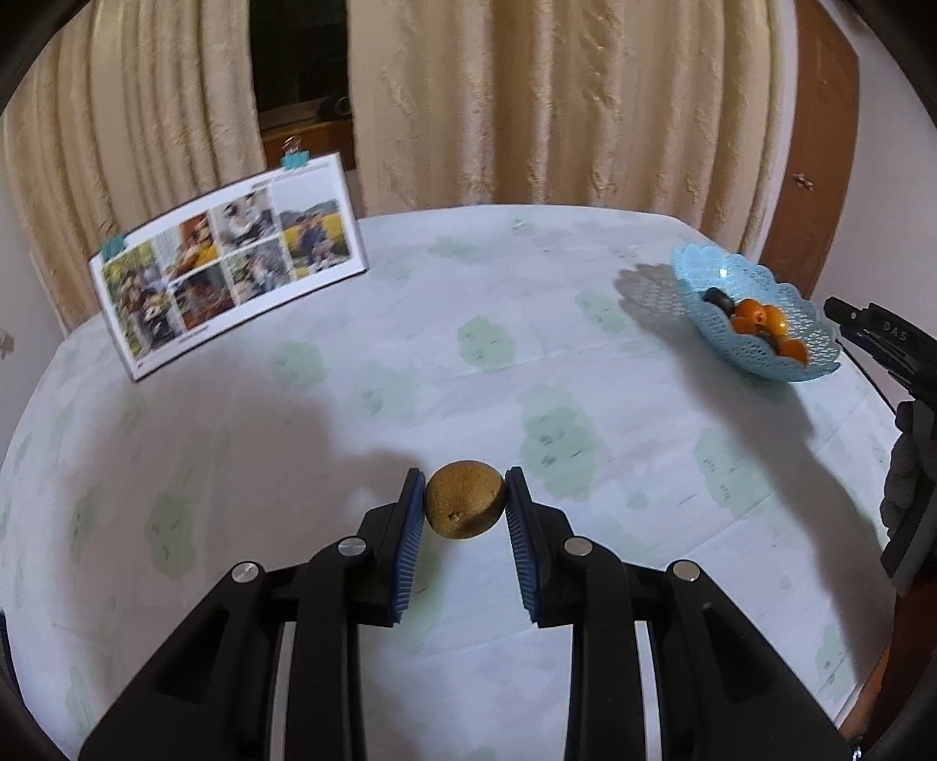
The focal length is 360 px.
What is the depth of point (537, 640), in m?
0.136
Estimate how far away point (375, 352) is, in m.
0.282
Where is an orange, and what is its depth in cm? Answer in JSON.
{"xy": [772, 323], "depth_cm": 28.0}
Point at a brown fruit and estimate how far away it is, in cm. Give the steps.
Location: (467, 495)
Edge pixels: (465, 460), (465, 538)
Apparent span = 538 - 460 = 78 px
Real span ~ 2.5 cm
Depth = focal length * real span / apparent span = 360 * 2.5 / 78 = 11.5 cm
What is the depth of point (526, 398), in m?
0.246
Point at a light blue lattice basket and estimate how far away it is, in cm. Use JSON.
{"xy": [697, 268], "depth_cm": 33.7}
